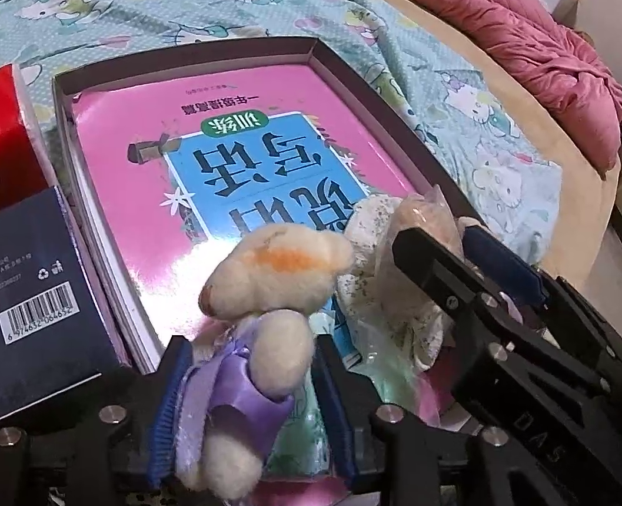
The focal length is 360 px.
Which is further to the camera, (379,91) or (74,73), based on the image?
(379,91)

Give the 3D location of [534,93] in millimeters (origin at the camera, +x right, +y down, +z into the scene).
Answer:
(428, -288, 532)

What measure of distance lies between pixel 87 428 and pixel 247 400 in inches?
1.66

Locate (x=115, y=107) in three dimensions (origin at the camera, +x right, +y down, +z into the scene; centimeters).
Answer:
(-12.7, -9.8, 20.1)

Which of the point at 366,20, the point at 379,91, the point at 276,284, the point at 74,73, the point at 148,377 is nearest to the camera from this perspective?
the point at 148,377

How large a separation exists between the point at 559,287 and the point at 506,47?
592 mm

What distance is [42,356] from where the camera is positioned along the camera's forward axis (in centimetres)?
8.6

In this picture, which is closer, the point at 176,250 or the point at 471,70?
the point at 176,250

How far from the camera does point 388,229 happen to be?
6.46 inches

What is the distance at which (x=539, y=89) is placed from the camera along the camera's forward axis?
20.59 inches

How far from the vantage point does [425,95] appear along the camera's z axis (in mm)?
345

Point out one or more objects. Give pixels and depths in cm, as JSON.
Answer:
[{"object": "dark blue carton", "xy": [5, 311], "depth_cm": 8.5}, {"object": "pink book", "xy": [246, 123], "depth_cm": 23.8}, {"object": "shallow purple box", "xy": [202, 51], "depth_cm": 23.4}, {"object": "purple dress", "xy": [219, 399], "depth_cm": 9.2}]

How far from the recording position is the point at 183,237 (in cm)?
18.2

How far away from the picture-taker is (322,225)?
0.218 metres

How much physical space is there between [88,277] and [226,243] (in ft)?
0.305

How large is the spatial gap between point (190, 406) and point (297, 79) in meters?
0.270

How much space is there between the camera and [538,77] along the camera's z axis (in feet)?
1.694

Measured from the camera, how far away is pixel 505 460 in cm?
6.2
